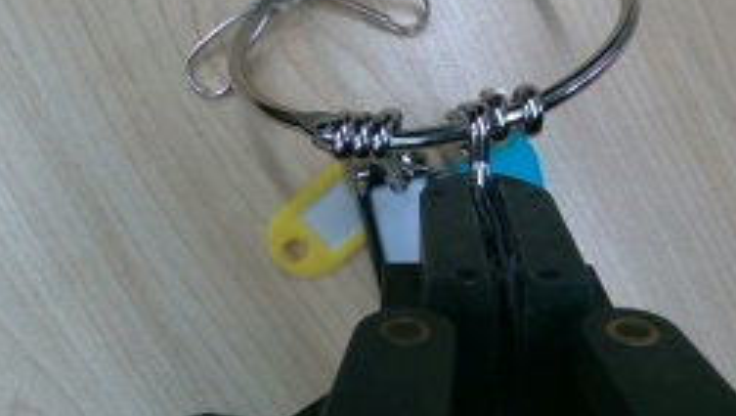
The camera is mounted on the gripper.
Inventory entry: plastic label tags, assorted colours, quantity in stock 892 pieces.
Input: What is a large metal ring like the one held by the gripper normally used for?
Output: It is normally used for keeping keys or tags together.
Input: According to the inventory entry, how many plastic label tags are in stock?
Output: There are 892 pieces in stock.
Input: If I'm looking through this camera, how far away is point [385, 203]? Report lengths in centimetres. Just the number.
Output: 16.4
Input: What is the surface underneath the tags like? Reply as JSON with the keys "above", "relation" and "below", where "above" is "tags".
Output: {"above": "tags", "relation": "over", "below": "light wood-grain surface"}
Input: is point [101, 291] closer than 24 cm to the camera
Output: Yes
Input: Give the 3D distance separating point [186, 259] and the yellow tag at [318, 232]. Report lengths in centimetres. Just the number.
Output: 3.5
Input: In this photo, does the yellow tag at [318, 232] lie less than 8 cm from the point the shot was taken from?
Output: No
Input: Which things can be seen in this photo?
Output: A black gripper, a large metal ring with smaller metal links, a yellow tag, a blue tag and a wood-grain surface are in view.
